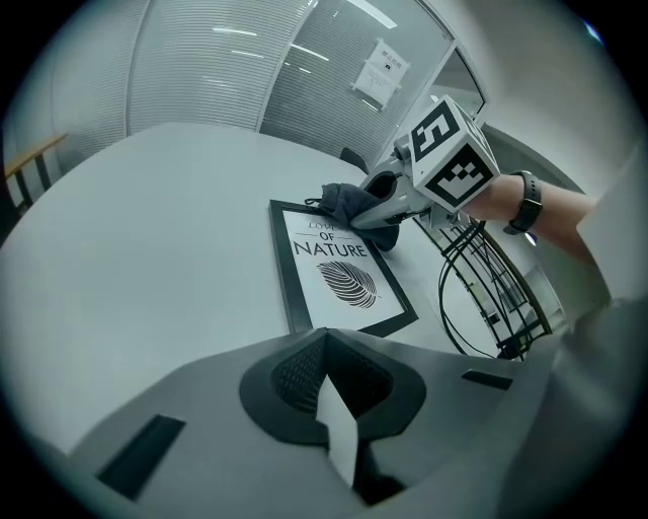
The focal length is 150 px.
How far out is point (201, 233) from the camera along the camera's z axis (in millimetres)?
122

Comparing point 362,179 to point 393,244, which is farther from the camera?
point 362,179

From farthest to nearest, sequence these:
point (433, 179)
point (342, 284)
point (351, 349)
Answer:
point (342, 284)
point (433, 179)
point (351, 349)

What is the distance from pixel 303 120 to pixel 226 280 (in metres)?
1.32

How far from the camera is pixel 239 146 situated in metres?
0.32

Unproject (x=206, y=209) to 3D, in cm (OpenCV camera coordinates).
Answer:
(-13.5, -5.5, 14.3)

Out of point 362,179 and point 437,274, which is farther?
point 362,179

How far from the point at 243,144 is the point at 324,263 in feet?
1.42

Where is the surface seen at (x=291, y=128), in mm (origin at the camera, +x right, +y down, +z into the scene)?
(-260, -971, 930)

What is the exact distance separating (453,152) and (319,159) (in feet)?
1.81

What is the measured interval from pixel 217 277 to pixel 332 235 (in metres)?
0.15

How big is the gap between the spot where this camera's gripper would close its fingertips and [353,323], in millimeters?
29

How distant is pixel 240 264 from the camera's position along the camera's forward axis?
122 mm

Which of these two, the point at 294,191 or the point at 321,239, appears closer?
the point at 321,239

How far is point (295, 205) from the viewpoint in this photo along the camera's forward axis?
0.692 feet

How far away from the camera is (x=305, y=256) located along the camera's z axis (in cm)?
15.9

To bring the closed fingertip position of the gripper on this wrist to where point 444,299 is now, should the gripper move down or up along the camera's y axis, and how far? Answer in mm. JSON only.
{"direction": "down", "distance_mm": 31}

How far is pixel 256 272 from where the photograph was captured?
0.12m

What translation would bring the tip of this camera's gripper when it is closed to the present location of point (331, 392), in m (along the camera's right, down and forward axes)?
(-0.004, 0.039, -0.025)

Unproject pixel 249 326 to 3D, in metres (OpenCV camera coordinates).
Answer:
(-0.052, 0.048, 0.094)

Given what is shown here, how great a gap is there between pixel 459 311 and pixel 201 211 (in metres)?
0.47

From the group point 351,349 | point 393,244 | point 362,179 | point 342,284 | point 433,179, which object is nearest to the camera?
point 351,349

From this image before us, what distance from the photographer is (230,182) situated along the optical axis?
0.634 feet

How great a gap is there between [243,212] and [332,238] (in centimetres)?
11.6

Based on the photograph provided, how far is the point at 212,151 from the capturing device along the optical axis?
0.24 m

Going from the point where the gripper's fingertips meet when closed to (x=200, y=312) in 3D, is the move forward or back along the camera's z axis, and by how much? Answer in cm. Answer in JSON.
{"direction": "back", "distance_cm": 2.6}

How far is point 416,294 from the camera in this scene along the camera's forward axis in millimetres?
218
